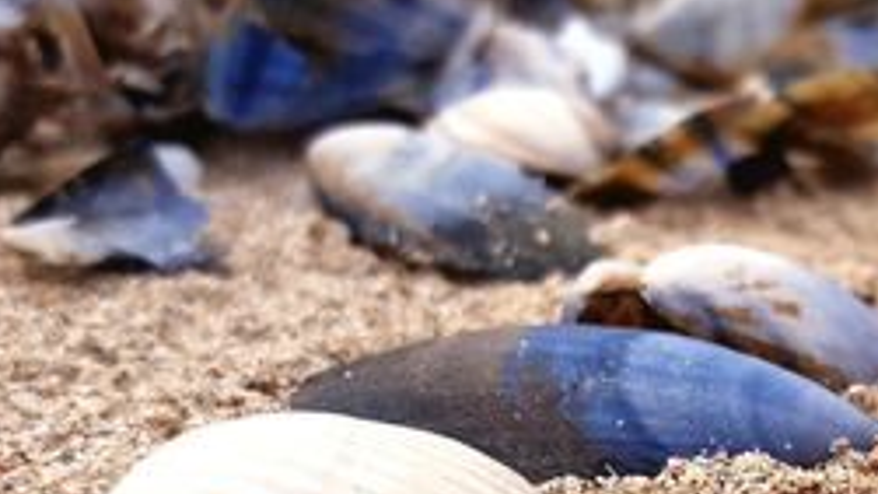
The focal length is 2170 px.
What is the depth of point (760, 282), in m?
0.201
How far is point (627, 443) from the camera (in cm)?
17.7
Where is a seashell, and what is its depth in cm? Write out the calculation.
Pixel: (589, 397)
Edge pixels: (309, 383), (876, 425)
Size in the image = √((876 - 309)² + (425 - 383)²) = 569 px
True size ≈ 4.7 cm
Distance = focal length × true size / size in the image = 2170 × 4.7 / 569 = 17.9 cm
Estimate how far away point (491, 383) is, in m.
0.182
